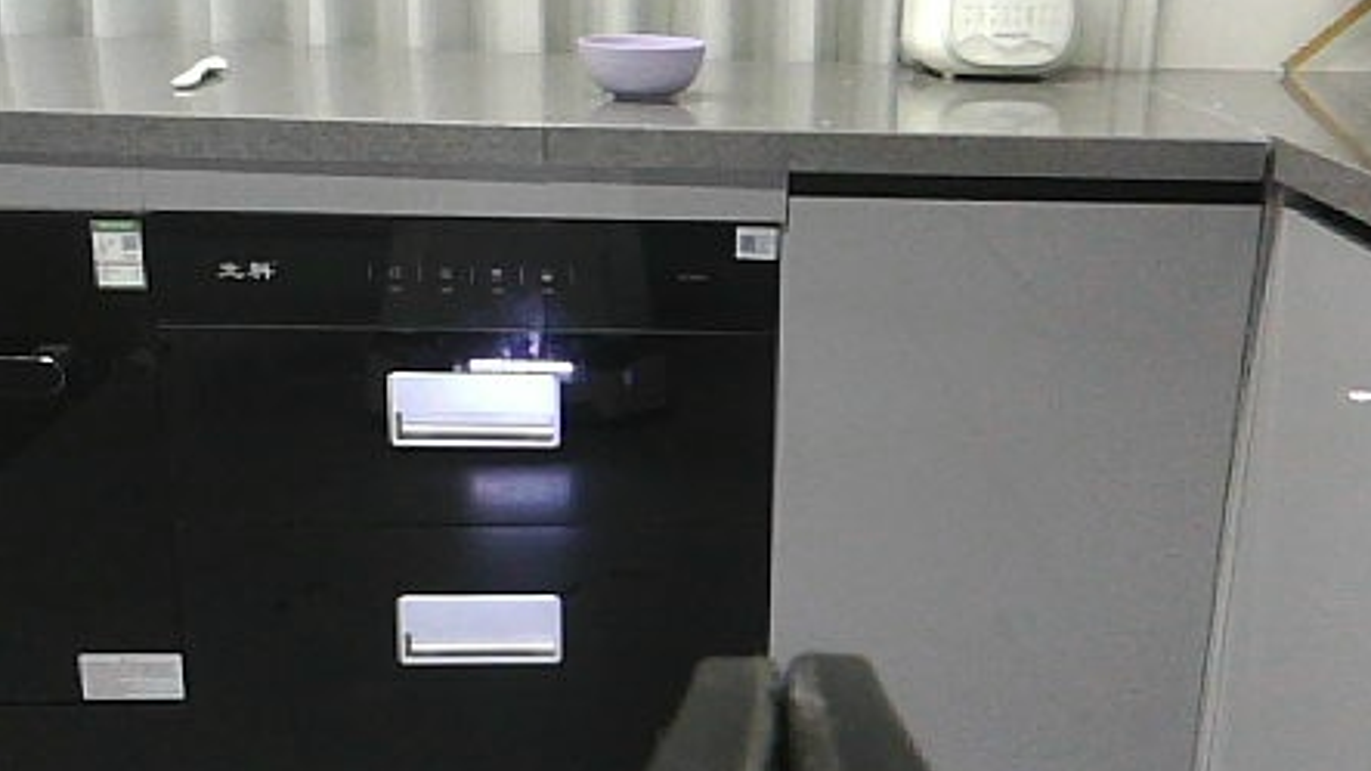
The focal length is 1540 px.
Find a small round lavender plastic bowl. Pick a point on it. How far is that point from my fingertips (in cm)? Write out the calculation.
Where the fingertips would meet: pixel (791, 768), depth ≈ 12.0 cm
Small round lavender plastic bowl: pixel (635, 63), depth ≈ 154.5 cm
Forward = object depth − fingertip depth = 154.5 − 12.0 = 142.5 cm
Right of the fingertips ≈ -15.5 cm
Down from the fingertips ≈ -35.2 cm
Straight-line distance = √(forward² + right² + down²) = √(142.5² + (-15.5)² + (-35.2)²) = 147.6 cm
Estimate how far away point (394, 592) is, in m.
1.574
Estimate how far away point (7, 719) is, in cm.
158.4
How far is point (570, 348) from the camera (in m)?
1.503
